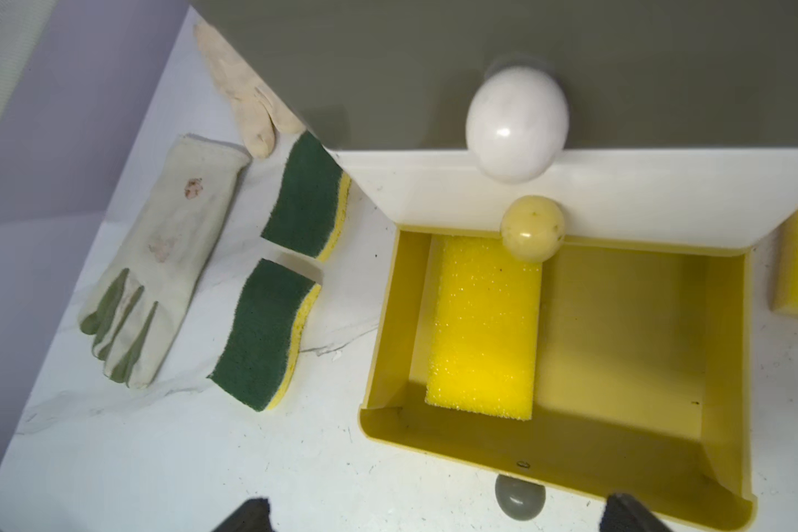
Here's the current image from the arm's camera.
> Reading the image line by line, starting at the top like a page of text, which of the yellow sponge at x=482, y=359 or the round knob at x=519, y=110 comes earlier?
The round knob
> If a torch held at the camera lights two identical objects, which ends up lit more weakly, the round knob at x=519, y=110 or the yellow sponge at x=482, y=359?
The yellow sponge
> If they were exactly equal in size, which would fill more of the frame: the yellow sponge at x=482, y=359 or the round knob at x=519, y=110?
The round knob
